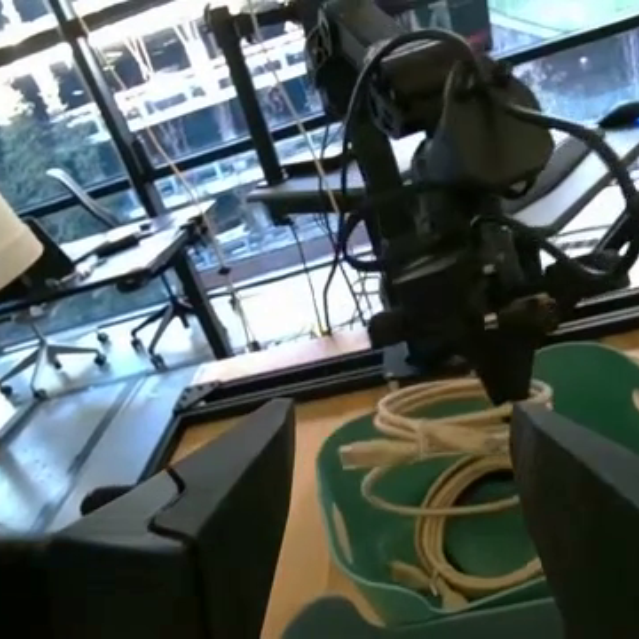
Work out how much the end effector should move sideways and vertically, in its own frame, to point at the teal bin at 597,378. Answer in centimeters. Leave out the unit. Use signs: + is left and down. -21, 16
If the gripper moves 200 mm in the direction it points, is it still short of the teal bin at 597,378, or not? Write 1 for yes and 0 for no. 1
